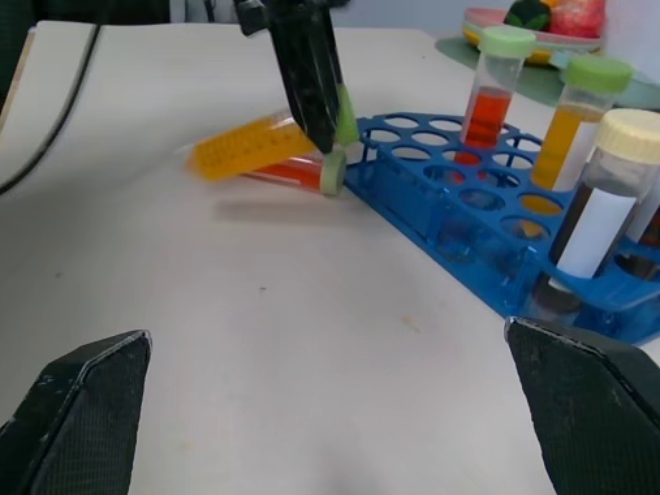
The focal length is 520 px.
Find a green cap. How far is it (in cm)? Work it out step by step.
Position in the image: (509, 42)
Edges: (481, 38), (534, 45)
Size in pixels = sqrt((534 - 481)^2 + (45 - 38)^2) = 53 px
True size: about 3.2 cm
Depth = focal length * true size / size in pixels = 520 * 3.2 / 53 = 31.4 cm
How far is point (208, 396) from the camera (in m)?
0.24
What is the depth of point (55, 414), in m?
0.07
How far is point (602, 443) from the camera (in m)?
0.07
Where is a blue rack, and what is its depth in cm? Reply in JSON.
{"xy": [465, 214], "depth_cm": 30.1}
